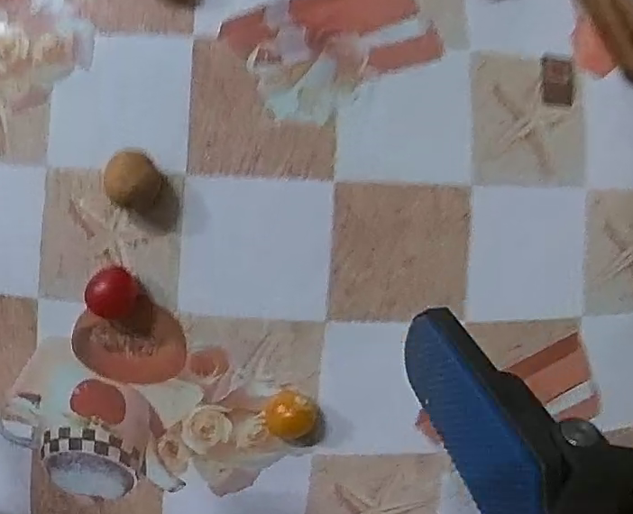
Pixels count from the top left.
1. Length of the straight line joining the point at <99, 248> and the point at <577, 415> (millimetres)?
256 mm.
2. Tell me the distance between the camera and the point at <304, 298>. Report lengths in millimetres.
248 mm.
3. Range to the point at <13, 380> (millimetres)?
234 mm.
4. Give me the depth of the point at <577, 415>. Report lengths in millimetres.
264 mm.
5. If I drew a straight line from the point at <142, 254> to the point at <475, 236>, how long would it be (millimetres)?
153 mm.
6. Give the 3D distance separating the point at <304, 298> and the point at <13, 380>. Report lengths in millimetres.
144 mm.
